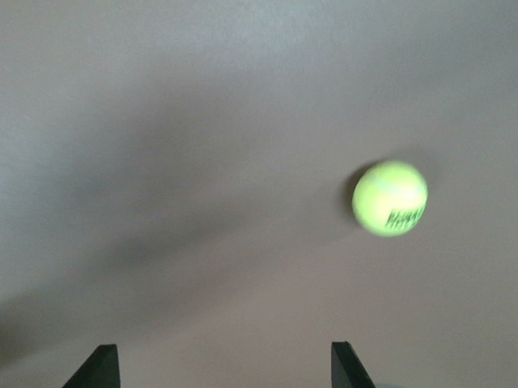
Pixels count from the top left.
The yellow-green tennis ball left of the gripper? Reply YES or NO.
NO
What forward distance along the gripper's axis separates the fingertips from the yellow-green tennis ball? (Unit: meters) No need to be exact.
0.17
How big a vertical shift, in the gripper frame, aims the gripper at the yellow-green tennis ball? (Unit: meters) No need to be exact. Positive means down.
-0.06
